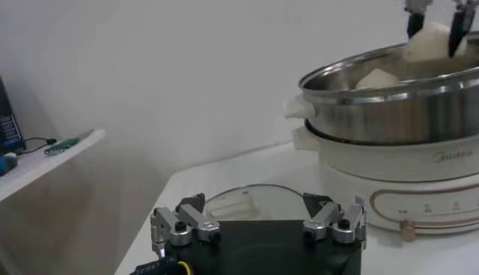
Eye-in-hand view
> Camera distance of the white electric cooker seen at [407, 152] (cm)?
29.1 cm
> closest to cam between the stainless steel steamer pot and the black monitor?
the stainless steel steamer pot
